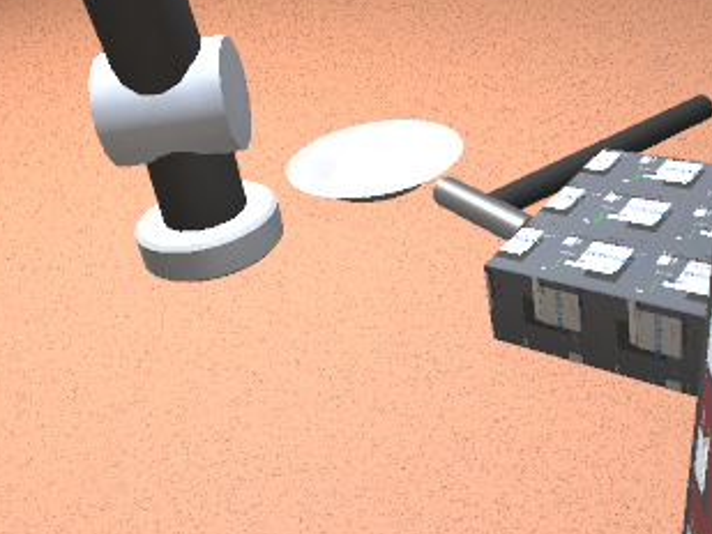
* **the box near (650, 265) depth (millimetres):** 535
* **the box near (650, 265) → the plate near (374, 159) length (millimetres):** 388
* **direct distance point (669, 272)–point (694, 185) (millimetres):** 113
* **lens-to-hammer near (549, 180) distance (millimetres):** 737
* **true distance point (706, 196) to the hammer near (549, 180) (millimetres):** 166
* **the plate near (374, 159) depth (from camera) (millimetres):** 872
